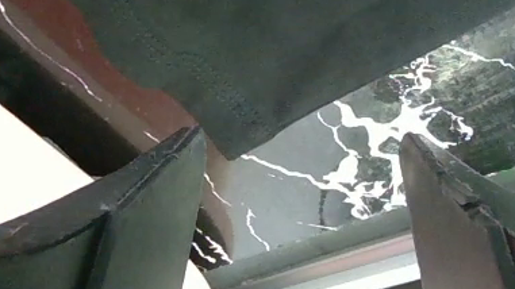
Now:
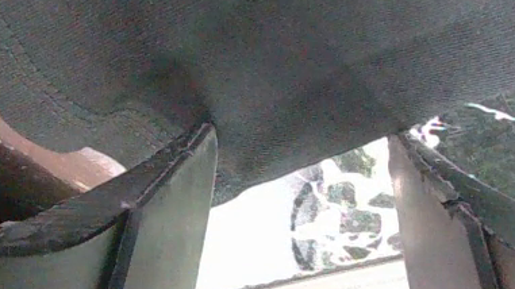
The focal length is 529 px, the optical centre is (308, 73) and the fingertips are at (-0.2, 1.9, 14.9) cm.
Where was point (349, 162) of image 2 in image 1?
[362, 107]
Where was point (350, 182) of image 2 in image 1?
[364, 127]
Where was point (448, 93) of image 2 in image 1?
[431, 32]
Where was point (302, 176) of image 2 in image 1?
[324, 121]
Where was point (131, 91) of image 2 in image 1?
[198, 36]
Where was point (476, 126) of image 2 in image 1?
[458, 67]
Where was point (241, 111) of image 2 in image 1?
[277, 55]
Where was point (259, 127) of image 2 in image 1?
[290, 69]
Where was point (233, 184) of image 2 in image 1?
[270, 124]
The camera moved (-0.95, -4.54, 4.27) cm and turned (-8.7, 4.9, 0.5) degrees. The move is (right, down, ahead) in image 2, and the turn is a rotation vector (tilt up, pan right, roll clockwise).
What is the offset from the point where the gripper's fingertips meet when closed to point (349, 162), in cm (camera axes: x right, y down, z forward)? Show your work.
Same point in image 1: (362, 107)
Lens distortion: small
Without the rotation = (362, 107) rotated by (8.7, -4.9, -0.5) degrees = (316, 26)
Disparity in y = 26 − 162 = -136 px
Pixels from centre = 26 − 73 = -47 px
Depth = (focal length × move down − pixels from centre × move ahead) / disparity = (529 × (-4.54) − (-47) × 4.27) / (-136) = (-2401.66 − (-200.69)) / (-136) = -2200.97 / (-136) = 16.2 cm
Right of the camera = (x − centre x) × depth / focal length = (349 − 308) × 16.2 / 529 = 1.3 cm
Down from the camera = (y − centre y) × depth / focal length = (162 − 73) × 16.2 / 529 = 2.7 cm
Offset = (right, down, depth) − fingertips = (1.3, 2.7, 16.2) − (-0.2, 1.9, 14.9) = (1.5, 0.8, 1.3) cm
Would closing now pinch that exact spot? maybe
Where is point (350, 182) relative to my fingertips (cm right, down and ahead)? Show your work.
Same point in image 1: (364, 127)
Lens distortion: small
Without the rotation = (364, 127) rotated by (8.7, -4.9, -0.5) degrees = (318, 46)
Disparity in y = 46 − 182 = -136 px
Pixels from centre = 46 − 73 = -27 px
Depth = (focal length × move down − pixels from centre × move ahead) / disparity = (529 × (-4.54) − (-27) × 4.27) / (-136) = (-2401.66 − (-115.29)) / (-136) = -2286.37 / (-136) = 16.8 cm
Right of the camera = (x − centre x) × depth / focal length = (350 − 308) × 16.8 / 529 = 1.3 cm
Down from the camera = (y − centre y) × depth / focal length = (182 − 73) × 16.8 / 529 = 3.5 cm
Offset = (right, down, depth) − fingertips = (1.3, 3.5, 16.8) − (-0.2, 1.9, 14.9) = (1.5, 1.6, 1.9) cm
Would closing now pinch that exact spot? no
